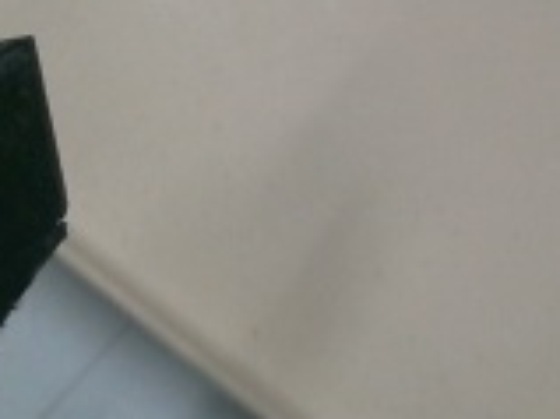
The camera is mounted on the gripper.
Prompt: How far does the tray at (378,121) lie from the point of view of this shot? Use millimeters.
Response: 204

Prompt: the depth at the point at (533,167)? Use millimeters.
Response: 202

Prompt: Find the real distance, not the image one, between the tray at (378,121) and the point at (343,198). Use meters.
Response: 0.025

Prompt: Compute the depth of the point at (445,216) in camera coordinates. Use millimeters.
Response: 195

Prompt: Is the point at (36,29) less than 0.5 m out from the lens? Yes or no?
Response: yes

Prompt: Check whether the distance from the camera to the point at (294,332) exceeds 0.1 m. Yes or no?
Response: yes

